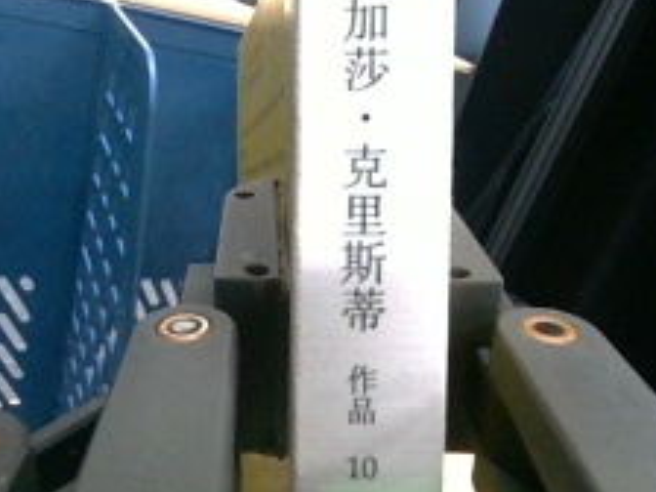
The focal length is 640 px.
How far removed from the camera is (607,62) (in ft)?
4.734

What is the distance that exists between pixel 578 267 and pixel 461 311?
1667mm

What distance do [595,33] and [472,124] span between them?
40.8 cm

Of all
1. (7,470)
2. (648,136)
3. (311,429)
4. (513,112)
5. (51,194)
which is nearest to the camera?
(7,470)

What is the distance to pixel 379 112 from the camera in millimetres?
71

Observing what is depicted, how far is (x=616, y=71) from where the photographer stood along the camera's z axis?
146.1 centimetres

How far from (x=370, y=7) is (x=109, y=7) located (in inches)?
8.65

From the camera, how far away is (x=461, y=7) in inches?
71.60

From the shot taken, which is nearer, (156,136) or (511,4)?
(156,136)

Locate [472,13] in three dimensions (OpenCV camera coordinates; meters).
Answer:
(0.395, -0.641, 1.769)

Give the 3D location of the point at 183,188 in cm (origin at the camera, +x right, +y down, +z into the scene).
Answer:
(-7.3, -2.9, 31.6)

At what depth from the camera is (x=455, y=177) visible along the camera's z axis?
6.227ft

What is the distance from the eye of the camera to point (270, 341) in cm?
8.5

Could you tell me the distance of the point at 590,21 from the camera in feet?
5.065

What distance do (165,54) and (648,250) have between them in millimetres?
1464

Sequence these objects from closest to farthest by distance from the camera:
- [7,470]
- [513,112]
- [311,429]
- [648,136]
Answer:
[7,470] < [311,429] < [648,136] < [513,112]

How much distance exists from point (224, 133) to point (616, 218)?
56.54 inches

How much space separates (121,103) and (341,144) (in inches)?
7.25

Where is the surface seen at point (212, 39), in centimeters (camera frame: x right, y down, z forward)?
(-5.3, -9.3, 28.4)

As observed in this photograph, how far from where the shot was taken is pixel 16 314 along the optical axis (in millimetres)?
310

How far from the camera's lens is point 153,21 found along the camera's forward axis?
0.269m

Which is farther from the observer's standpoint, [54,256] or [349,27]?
[54,256]

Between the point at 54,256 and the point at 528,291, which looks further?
the point at 528,291
